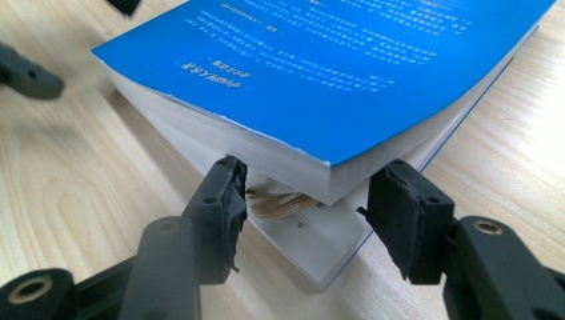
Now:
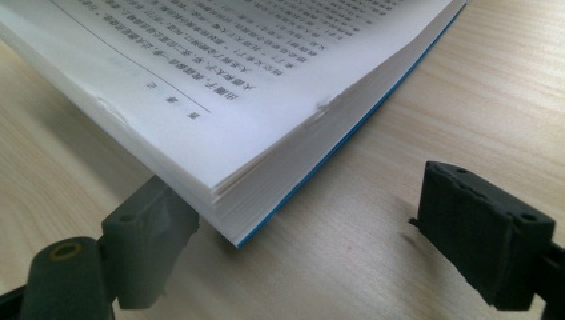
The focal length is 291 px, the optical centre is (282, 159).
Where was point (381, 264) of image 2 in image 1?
[395, 294]
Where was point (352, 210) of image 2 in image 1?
[376, 242]
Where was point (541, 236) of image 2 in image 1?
on the gripper
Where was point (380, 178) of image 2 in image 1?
hidden
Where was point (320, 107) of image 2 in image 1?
moved
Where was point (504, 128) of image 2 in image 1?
[520, 191]
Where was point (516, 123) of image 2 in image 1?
[532, 188]
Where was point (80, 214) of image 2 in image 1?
[145, 206]
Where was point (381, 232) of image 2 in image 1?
hidden
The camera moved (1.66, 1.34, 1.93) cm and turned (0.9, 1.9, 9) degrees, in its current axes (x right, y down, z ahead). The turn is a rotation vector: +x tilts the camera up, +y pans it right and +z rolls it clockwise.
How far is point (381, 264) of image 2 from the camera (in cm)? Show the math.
In image 1: (395, 294)
Lens distortion: small
With the camera's turn undone = (395, 294) rotated by (-0.9, -1.9, -9) degrees = (405, 279)
Shift in x = 405 - 381 = 24 px
Pixels from centre = 405 - 282 = 123 px
Depth = (focal length · move right - pixels from centre · move ahead) / shift = (291 · 1.66 - 123 · 1.93) / 24 = (483.06 - 237.39) / 24 = 245.67 / 24 = 10.2 cm
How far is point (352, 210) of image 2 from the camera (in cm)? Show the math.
In image 1: (376, 242)
Lens distortion: small
With the camera's turn undone = (376, 242) rotated by (-0.9, -1.9, -9) degrees = (378, 231)
Shift in x = 378 - 352 = 26 px
Pixels from centre = 378 - 282 = 96 px
Depth = (focal length · move right - pixels from centre · move ahead) / shift = (291 · 1.66 - 96 · 1.93) / 26 = (483.06 - 185.28) / 26 = 297.78 / 26 = 11.5 cm
